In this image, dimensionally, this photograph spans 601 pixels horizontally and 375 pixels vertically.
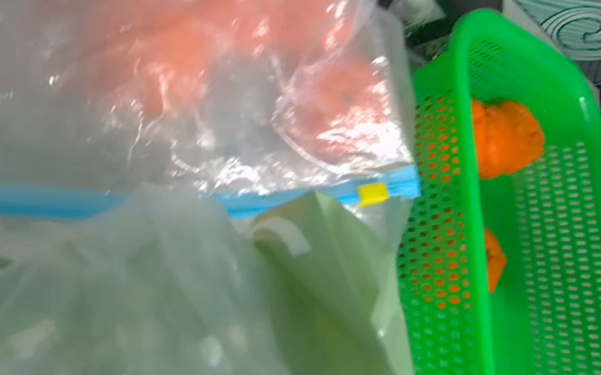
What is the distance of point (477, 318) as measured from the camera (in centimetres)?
37.2

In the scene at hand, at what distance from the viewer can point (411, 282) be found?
0.418 metres

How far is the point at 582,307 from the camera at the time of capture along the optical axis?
1.783ft

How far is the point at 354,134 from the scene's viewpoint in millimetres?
259

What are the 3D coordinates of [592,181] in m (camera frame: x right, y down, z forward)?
(0.279, -0.010, 0.557)

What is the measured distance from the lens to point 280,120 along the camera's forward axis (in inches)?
9.72

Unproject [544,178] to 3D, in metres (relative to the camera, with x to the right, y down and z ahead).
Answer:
(0.247, -0.013, 0.584)

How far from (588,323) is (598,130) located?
0.173m

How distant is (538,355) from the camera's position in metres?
0.560

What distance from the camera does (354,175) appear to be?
261mm

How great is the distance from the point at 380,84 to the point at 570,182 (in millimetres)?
382

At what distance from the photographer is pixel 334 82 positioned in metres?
0.255

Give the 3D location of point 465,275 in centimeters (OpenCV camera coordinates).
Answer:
(10.8, 5.2, 38.2)

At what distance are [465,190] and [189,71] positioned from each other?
0.231 meters

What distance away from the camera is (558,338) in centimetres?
55.2

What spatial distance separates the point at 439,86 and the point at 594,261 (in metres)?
0.252
